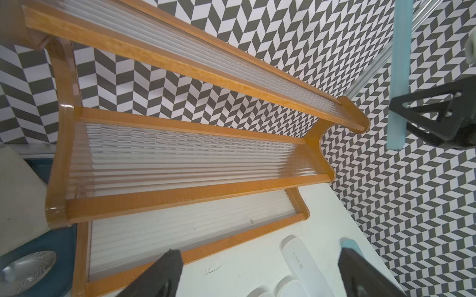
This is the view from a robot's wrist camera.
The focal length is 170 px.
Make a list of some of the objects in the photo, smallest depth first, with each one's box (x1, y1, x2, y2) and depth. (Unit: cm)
- white plastic object: [282, 238, 334, 297]; 42.1 cm
- light blue plastic object: [341, 239, 365, 258]; 56.7 cm

